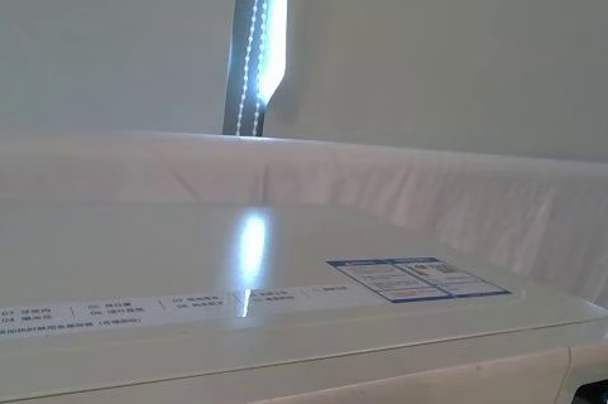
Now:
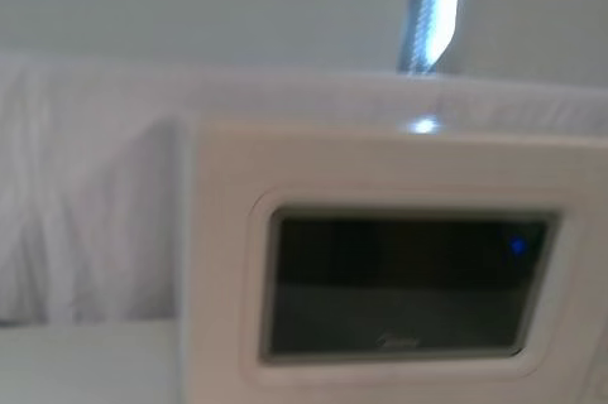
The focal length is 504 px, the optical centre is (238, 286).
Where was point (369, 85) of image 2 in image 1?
[170, 153]
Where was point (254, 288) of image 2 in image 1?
out of view
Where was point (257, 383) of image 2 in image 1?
out of view
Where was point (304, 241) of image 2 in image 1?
out of view
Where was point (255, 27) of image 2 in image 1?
[26, 46]
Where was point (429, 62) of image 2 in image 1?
[261, 101]
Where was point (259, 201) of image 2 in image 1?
out of view
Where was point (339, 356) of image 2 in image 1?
out of view
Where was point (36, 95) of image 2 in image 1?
out of view
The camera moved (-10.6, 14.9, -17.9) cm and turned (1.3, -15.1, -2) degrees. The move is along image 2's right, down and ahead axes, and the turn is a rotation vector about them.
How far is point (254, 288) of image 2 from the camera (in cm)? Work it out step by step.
Match in image 1: out of view, so can't triangulate
Depth by eye: about 35.1 cm
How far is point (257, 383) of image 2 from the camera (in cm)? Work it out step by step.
Match in image 1: out of view, so can't triangulate
Depth by eye: about 38.2 cm
